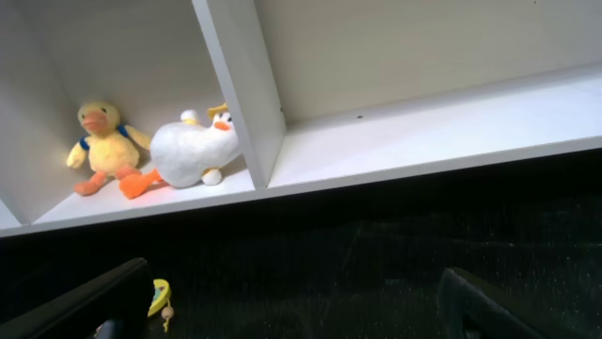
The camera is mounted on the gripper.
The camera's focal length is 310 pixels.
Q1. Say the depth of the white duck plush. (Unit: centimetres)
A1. 34.1cm

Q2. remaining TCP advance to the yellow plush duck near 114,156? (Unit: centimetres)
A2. 31.3cm

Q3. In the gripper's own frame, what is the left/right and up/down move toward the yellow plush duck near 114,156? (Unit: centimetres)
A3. left by 26.8cm, then down by 11.2cm

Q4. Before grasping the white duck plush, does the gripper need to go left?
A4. yes

